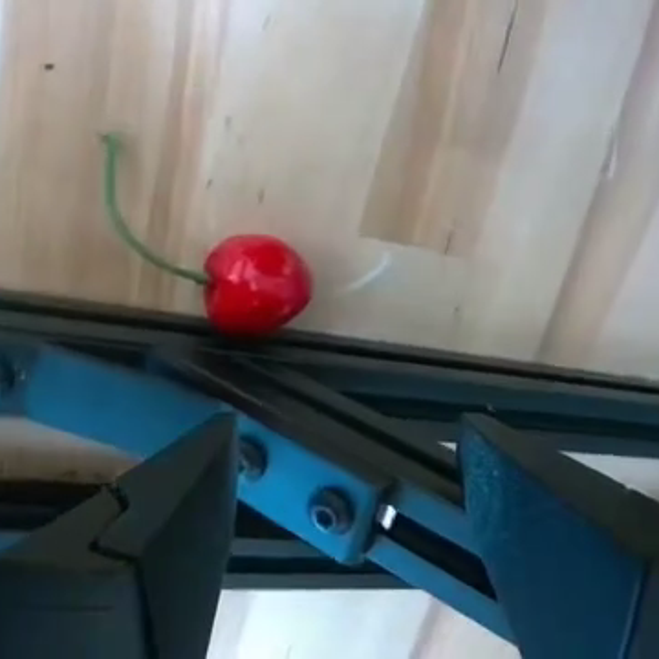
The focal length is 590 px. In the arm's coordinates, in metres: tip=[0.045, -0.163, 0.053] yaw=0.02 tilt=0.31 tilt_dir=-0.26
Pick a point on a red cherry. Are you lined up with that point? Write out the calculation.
Red cherry: pixel (257, 284)
Spot straight below the gripper: (270, 318)
Gap right in the image ≈ -0.003 m
Gap up in the image ≈ 0.009 m
Image right, in the arm's axes = (cos(yaw), sin(yaw)) = (cos(0.02), sin(0.02)) = (1.000, 0.020)
Image up, in the arm's axes = (-sin(yaw), cos(yaw)) = (-0.020, 1.000)
Move = gap right × image right + gap up × image up = -0.003 × (1.000, 0.020) + 0.009 × (-0.020, 1.000) = (-0.003, 0.009) m
Target = tip + move = (0.045, -0.163) + (-0.003, 0.009) = (0.042, -0.154) m
Length of the move = √((-0.003)² + 0.009²) = 0.009 m
Lined up (within 0.02 m)? 0.009 < 0.02, so yes
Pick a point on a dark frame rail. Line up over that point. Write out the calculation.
Dark frame rail: pixel (72, 374)
Spot straight below the gripper: (270, 318)
Gap right in the image ≈ -0.052 m
Gap up in the image ≈ -0.008 m
Image right, in the arm's axes = (cos(yaw), sin(yaw)) = (cos(0.02), sin(0.02)) = (1.000, 0.020)
Image up, in the arm's axes = (-sin(yaw), cos(yaw)) = (-0.020, 1.000)
Move = gap right × image right + gap up × image up = -0.052 × (1.000, 0.020) + (-0.008) × (-0.020, 1.000) = (-0.052, -0.009) m
Target = tip + move = (0.045, -0.163) + (-0.052, -0.009) = (-0.007, -0.172) m
Length of the move = √((-0.052)² + (-0.009)²) = 0.053 m
Lined up already (within 0.02 m)? 0.053 ≥ 0.02, so no
